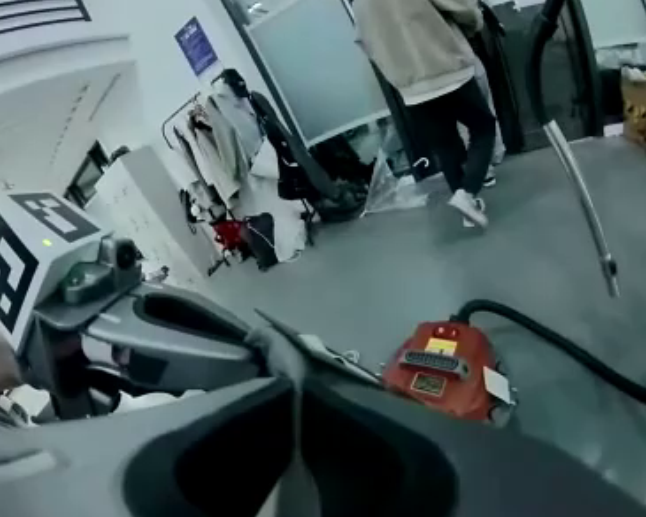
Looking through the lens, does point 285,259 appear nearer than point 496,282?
No

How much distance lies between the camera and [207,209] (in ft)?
7.53

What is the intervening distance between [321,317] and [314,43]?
2.15 metres

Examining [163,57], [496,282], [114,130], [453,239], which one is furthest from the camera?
[114,130]

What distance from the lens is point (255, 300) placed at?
1.89 meters

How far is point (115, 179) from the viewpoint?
2.34m

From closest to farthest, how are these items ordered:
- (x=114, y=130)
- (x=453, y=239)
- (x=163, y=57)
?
(x=453, y=239)
(x=163, y=57)
(x=114, y=130)

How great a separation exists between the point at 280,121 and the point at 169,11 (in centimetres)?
145.6

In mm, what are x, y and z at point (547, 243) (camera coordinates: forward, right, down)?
(1159, 1154, -64)

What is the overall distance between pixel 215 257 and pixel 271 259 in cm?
111.9

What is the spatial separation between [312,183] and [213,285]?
4.404 feet

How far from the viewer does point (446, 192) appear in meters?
1.96

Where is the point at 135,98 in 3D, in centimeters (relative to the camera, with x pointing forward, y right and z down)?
(211.6, -194.0, -167.2)

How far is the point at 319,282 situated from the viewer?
173.3 centimetres

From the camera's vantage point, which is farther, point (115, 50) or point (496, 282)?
point (115, 50)

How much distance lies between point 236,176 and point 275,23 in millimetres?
1408

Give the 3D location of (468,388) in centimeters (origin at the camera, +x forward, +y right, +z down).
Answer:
(45.6, 27.9, 24.8)

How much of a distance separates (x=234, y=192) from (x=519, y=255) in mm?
1963

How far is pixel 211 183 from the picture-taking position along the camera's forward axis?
6.729ft

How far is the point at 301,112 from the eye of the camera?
224.0 centimetres

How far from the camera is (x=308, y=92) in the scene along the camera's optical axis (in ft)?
6.95

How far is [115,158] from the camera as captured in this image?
86.53 inches

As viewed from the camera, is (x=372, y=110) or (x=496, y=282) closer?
(x=496, y=282)
